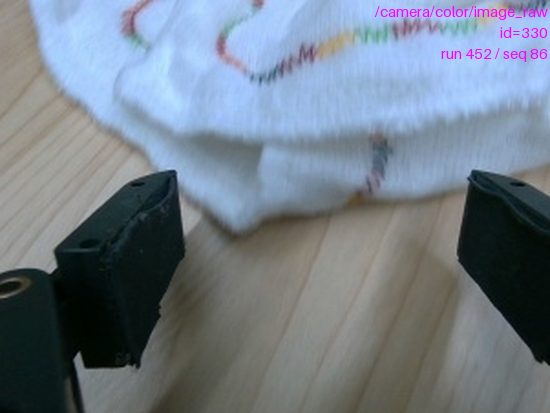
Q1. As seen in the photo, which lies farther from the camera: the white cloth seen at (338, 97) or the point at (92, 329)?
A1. The white cloth seen at (338, 97).

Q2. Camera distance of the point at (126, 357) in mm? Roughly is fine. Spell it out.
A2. Sixty-nine millimetres.

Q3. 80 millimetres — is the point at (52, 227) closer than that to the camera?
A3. No.

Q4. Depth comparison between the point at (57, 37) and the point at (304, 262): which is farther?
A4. The point at (57, 37).

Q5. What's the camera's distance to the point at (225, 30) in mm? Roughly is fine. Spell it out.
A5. One hundred twenty-three millimetres.

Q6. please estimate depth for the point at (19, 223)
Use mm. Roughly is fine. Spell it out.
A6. One hundred seven millimetres.

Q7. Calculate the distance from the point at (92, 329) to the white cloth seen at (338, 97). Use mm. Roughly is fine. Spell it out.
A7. Seventy-one millimetres.

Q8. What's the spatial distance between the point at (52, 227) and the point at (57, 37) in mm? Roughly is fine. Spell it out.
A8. Seventy-two millimetres.

